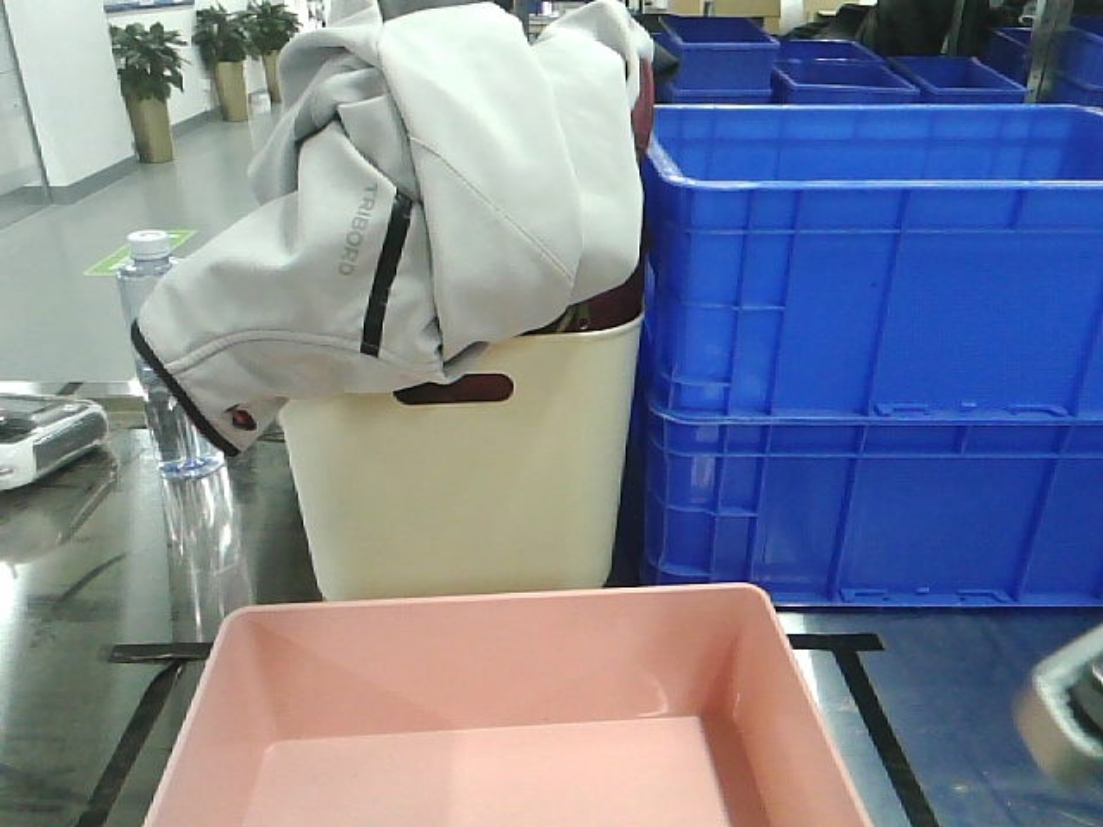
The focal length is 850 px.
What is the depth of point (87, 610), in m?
0.654
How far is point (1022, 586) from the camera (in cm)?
64.3
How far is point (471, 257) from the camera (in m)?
0.423
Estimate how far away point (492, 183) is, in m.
0.427
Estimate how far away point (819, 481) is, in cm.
60.8
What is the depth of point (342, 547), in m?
0.600
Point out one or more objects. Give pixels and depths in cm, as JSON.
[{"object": "cream plastic basket", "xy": [528, 490], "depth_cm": 58.6}, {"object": "clear water bottle", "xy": [195, 493], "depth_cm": 81.0}, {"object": "grey jacket", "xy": [435, 185], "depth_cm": 41.0}, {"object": "white handheld device", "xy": [38, 440], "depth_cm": 77.8}]
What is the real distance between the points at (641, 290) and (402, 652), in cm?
28.3
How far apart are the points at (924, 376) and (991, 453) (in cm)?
7.9
